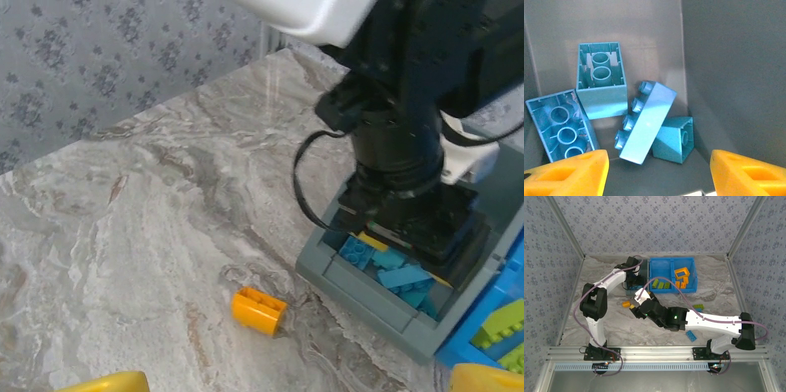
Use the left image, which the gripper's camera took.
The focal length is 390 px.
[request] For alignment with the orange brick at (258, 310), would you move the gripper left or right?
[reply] left
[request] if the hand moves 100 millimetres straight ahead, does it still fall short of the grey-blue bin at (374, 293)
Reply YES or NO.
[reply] YES
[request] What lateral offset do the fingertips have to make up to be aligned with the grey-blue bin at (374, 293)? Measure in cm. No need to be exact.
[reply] 7 centimetres to the right
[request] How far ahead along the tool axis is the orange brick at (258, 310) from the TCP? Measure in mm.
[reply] 232 millimetres
